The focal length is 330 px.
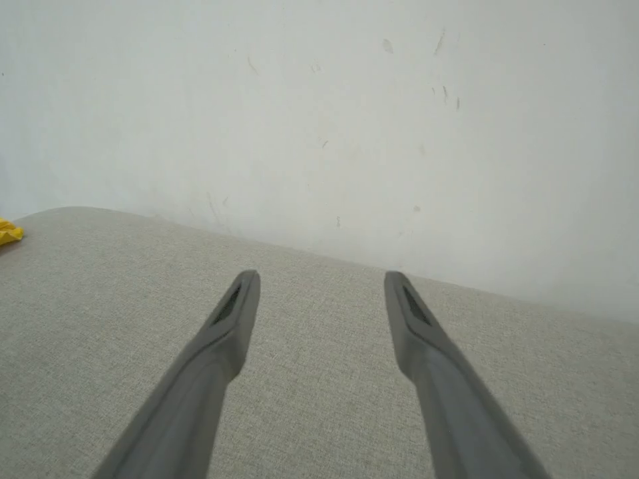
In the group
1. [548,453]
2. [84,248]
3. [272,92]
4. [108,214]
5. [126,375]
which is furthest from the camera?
[108,214]

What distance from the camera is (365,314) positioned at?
33.0 cm

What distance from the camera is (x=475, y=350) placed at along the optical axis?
287mm

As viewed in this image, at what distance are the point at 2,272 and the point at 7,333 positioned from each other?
146 mm

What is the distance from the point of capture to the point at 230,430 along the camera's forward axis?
21.3cm

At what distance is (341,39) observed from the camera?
1.465 feet

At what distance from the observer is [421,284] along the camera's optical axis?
0.40 m

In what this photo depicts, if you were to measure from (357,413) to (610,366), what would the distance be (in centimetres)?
24.2

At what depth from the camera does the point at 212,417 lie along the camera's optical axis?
66mm

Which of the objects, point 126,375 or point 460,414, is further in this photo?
point 126,375

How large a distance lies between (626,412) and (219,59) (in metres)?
0.64

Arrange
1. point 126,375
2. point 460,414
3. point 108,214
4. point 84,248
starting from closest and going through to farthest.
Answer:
point 460,414 → point 126,375 → point 84,248 → point 108,214

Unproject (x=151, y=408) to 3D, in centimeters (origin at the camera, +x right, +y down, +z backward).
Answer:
(-3.2, 3.2, -6.1)

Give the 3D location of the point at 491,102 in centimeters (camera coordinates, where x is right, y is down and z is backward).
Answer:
(21.2, -16.9, -40.9)

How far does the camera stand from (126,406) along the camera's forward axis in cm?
23.2

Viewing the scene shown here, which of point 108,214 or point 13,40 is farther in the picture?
point 13,40

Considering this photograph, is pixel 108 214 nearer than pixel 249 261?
No

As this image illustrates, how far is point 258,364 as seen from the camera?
0.27 metres

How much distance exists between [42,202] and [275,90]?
819mm

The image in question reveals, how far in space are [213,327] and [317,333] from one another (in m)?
0.23

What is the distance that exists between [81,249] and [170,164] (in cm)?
27.1

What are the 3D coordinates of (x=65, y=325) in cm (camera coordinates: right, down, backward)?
(-24.1, 8.1, -30.4)

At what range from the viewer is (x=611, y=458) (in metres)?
0.20
